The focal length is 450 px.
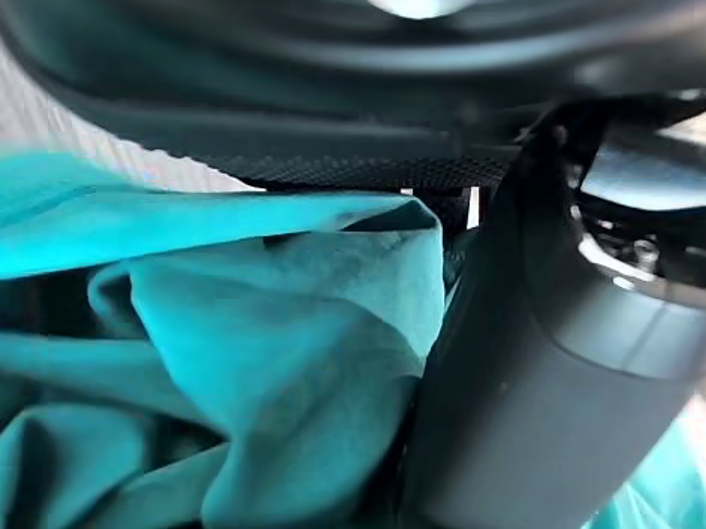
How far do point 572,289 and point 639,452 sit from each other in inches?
1.32

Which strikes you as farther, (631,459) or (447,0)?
(631,459)

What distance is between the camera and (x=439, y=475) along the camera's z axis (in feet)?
0.258

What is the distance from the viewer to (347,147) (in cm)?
7.2

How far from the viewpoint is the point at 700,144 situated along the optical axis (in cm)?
5.7

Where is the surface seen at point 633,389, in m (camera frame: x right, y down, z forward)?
(0.040, 0.018, 0.061)

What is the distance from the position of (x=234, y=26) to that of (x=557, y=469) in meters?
0.078

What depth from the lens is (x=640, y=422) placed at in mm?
64

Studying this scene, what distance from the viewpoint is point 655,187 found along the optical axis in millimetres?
57

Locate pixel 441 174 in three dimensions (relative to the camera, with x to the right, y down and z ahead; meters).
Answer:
(0.018, -0.018, 0.091)

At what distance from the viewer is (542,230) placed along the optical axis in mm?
61

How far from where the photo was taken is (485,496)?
0.076 m

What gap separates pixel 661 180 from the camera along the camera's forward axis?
5.7 cm

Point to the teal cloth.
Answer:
(204,401)

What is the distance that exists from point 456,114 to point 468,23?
1.4cm

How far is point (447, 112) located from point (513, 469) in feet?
0.190
